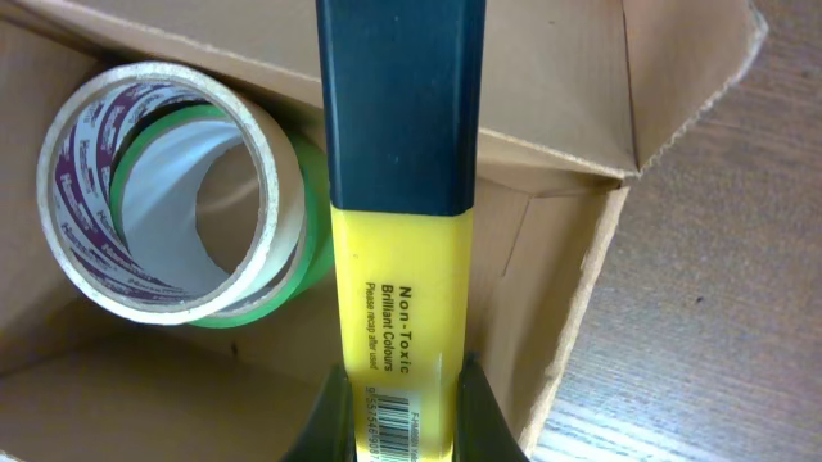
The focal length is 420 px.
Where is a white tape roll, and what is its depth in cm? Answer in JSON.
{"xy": [156, 295], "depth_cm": 15.7}
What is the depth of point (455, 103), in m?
0.060
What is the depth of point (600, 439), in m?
0.211
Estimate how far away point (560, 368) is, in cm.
10.9
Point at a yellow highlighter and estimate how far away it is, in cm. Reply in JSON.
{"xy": [401, 45], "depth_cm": 5.8}
